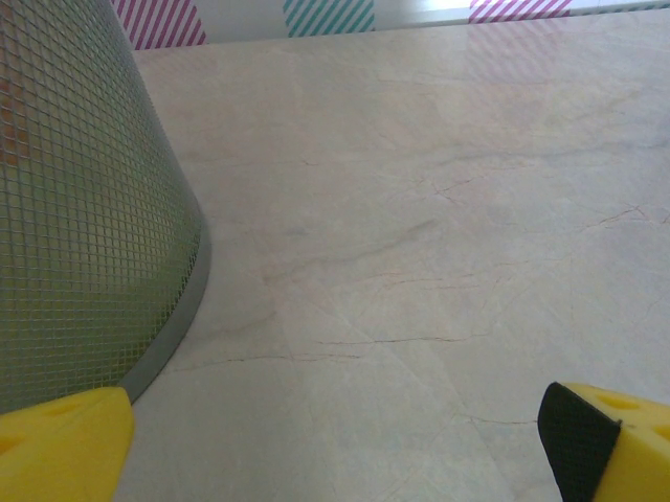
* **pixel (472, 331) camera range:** 177 millimetres
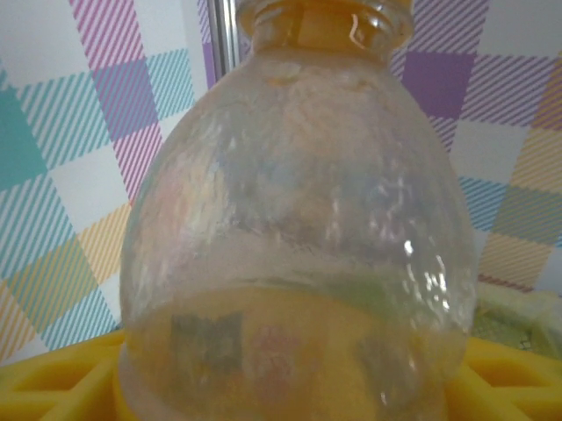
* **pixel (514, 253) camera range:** 554 millimetres
